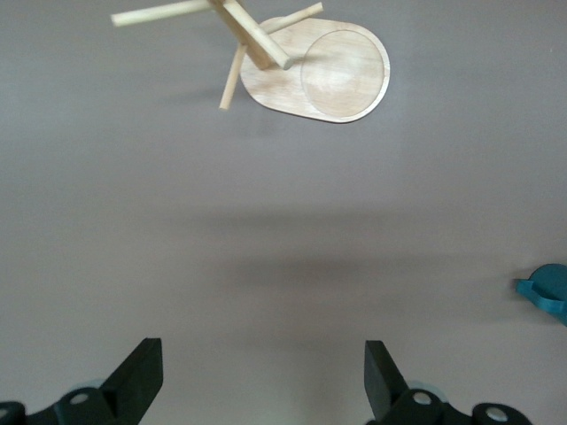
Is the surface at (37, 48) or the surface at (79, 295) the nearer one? the surface at (37, 48)
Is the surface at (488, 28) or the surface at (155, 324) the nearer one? the surface at (488, 28)
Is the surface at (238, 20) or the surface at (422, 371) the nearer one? the surface at (238, 20)
